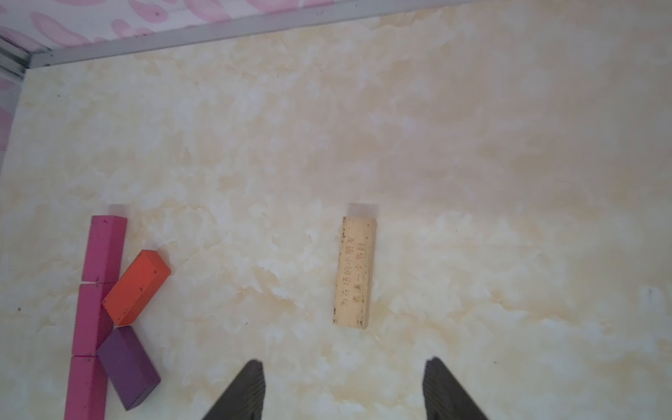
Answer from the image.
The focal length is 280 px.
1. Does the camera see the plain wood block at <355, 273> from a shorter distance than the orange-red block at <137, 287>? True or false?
True
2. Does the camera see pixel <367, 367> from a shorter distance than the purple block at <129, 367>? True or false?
True
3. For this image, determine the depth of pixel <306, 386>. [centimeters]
That's 21.6 centimeters.
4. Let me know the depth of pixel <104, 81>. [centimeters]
Around 33.5 centimeters.
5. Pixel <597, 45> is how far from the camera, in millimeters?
Maybe 206 millimeters.
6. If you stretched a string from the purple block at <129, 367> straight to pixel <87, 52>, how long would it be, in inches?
Just about 14.8 inches.
